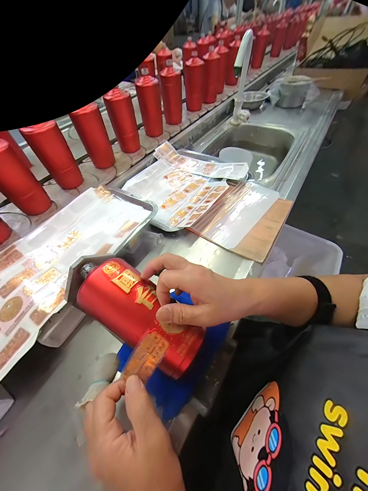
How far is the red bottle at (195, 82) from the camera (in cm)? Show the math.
Endpoints: (194, 52), (194, 112)
Physical size: about 26.5 cm
Apparent size = 112 - 52 = 60 px
Focal length: about 180 px
Depth = focal length * physical size / apparent size = 180 * 26.5 / 60 = 79.5 cm
